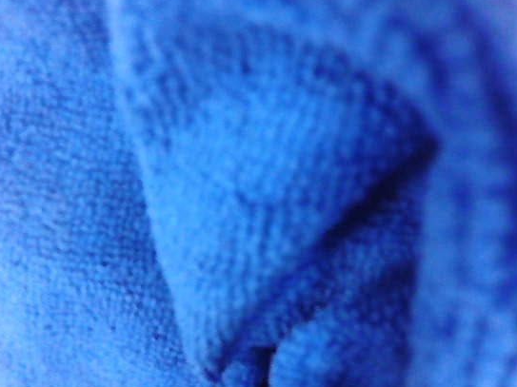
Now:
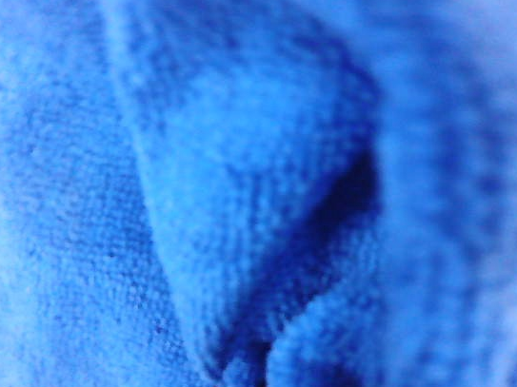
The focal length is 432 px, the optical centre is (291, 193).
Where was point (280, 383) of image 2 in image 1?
moved
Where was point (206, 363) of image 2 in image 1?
moved
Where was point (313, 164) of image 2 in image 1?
moved
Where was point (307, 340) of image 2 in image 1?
moved
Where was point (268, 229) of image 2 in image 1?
moved
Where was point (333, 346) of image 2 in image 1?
moved
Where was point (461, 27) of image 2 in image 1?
out of view
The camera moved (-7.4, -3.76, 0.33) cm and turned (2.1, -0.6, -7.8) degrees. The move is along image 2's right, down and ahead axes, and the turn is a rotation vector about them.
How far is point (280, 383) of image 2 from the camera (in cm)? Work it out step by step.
Same point in image 1: it moved, so can't triangulate
Estimated depth ≈ 7.8 cm
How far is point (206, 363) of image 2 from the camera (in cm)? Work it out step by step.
Same point in image 1: it moved, so can't triangulate
Estimated depth ≈ 8.8 cm
